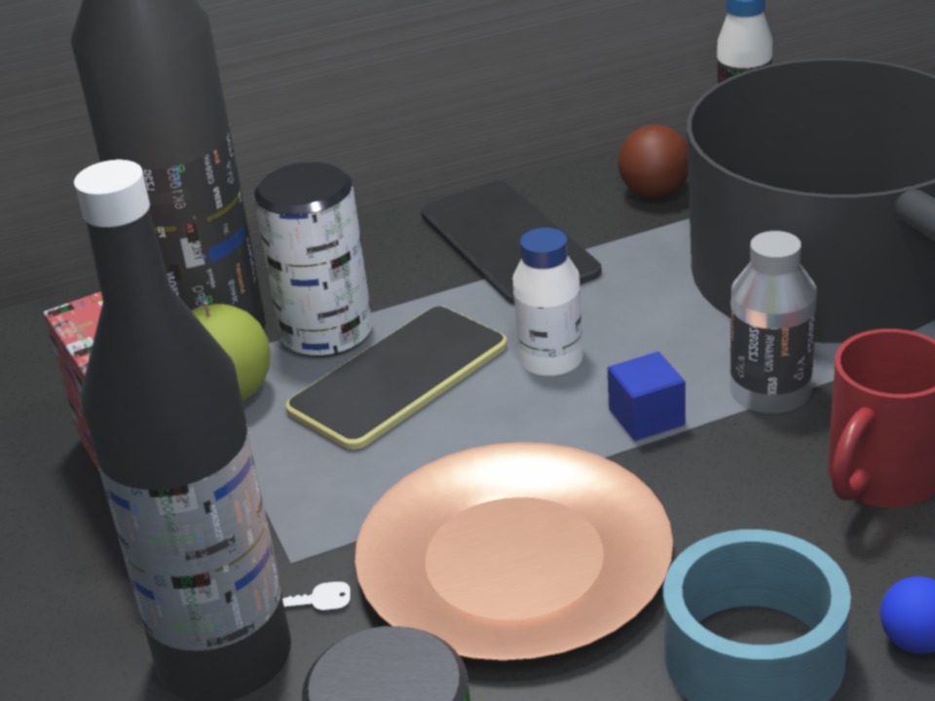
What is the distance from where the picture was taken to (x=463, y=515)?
95.3 centimetres

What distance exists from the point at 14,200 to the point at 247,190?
0.215m

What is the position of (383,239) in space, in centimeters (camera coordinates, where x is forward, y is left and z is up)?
(122.8, 6.5, 8.5)

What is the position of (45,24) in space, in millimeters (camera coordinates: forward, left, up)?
(1361, 361, 278)

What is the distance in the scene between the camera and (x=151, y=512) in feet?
2.546

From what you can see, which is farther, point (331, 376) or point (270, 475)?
point (331, 376)

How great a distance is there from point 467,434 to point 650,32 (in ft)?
2.279

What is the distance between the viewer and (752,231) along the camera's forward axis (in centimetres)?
104.5

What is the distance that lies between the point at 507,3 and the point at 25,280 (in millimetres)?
521

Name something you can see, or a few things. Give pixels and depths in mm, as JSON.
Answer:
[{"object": "phone", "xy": [497, 233], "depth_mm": 1205}, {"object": "bottle", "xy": [772, 327], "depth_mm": 976}]

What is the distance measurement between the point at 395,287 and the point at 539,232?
0.169m

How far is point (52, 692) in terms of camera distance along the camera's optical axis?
86.9 cm

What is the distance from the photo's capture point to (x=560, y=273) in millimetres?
1029

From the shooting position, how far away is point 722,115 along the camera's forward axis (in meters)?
1.154

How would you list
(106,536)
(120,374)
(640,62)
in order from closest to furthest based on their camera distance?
(120,374)
(106,536)
(640,62)

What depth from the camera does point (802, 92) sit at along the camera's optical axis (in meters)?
1.174

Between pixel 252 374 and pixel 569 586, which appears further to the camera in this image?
pixel 252 374

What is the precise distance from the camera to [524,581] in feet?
2.962
